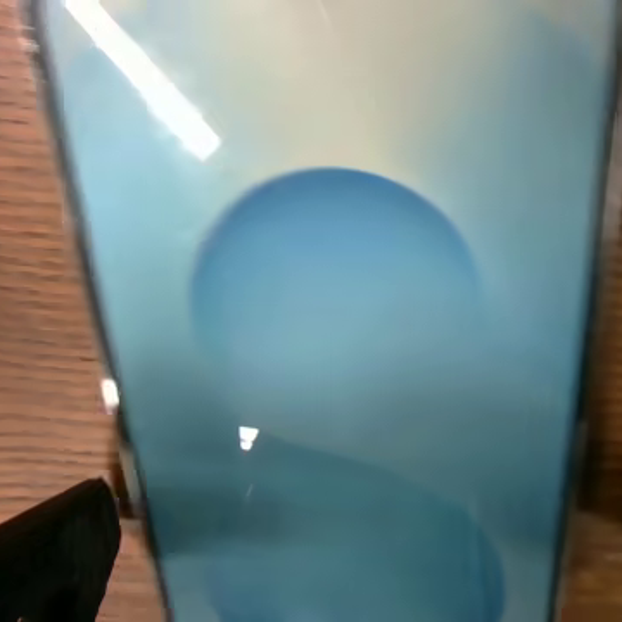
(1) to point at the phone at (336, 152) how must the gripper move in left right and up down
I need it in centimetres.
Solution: left 0.7, then up 5.8
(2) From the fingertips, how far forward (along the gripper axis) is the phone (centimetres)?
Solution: 0.7
